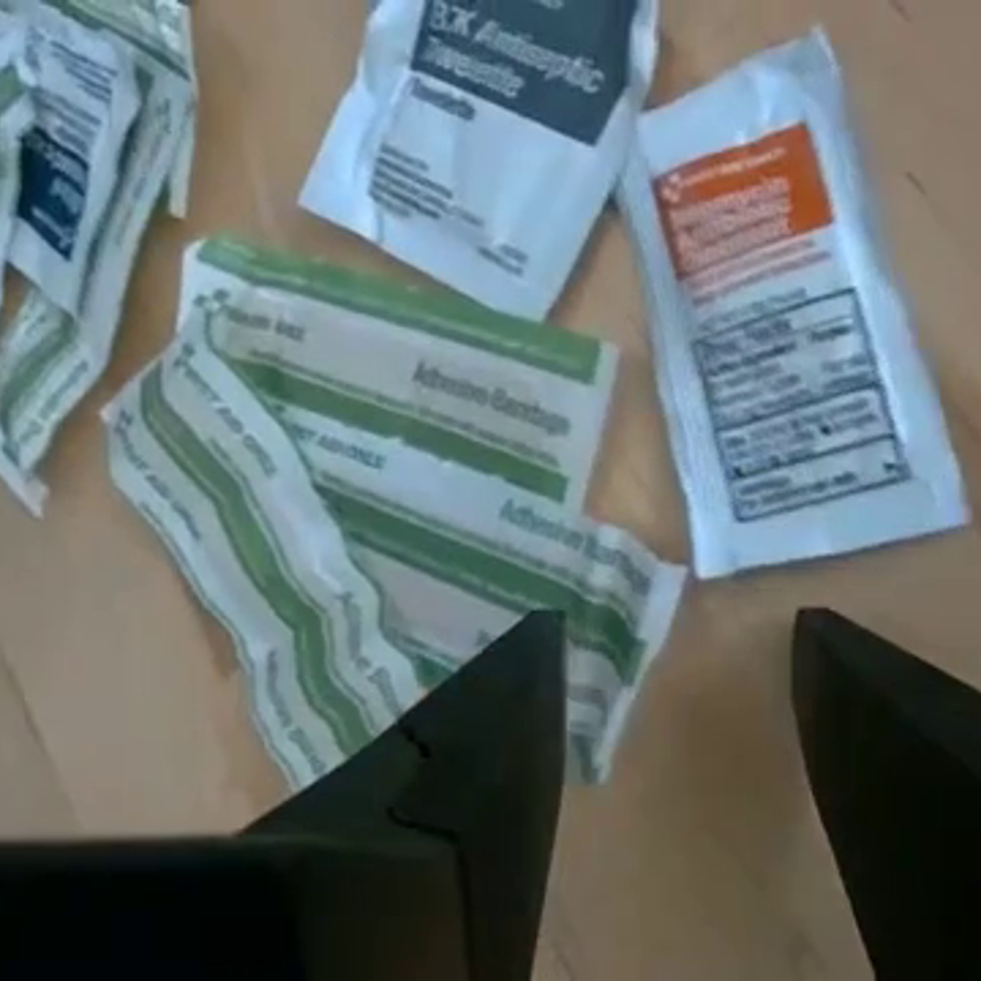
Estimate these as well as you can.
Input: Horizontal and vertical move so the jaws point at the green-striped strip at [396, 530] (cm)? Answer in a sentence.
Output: 4.3 centimetres left and 0.2 centimetres up should do it.
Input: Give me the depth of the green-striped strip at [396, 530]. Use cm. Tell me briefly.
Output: Roughly 13.6 centimetres from the viewpoint.
